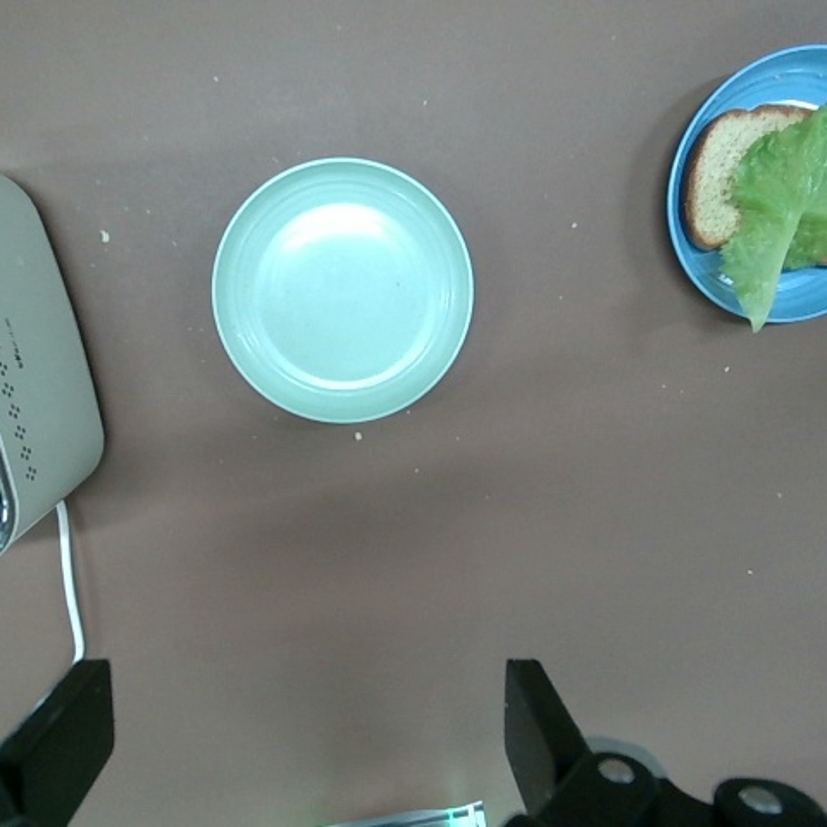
The sideways and vertical offset from the gripper's axis to the toaster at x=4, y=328 is 20 centimetres to the left and 10 centimetres up.
Measured along the approach axis, the fingertips are short of the toaster by 25 centimetres.
